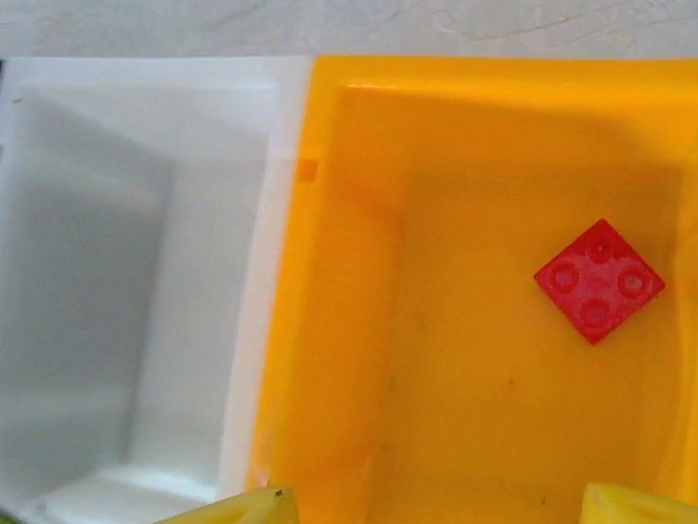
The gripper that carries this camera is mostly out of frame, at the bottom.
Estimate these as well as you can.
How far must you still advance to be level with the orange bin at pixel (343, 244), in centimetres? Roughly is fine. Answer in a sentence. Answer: Along where the gripper points, the separation between its tips and the orange bin at pixel (343, 244) is 9 centimetres.
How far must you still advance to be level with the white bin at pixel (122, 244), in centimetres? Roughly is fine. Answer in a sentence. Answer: Along where the gripper points, the separation between its tips and the white bin at pixel (122, 244) is 16 centimetres.
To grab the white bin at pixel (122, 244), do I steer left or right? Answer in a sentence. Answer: Horizontally, the white bin at pixel (122, 244) is offset from the gripper to the left.
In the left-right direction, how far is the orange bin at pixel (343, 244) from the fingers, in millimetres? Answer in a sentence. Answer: Lining my fingers up with the orange bin at pixel (343, 244) takes a sideways move of 28 millimetres left.
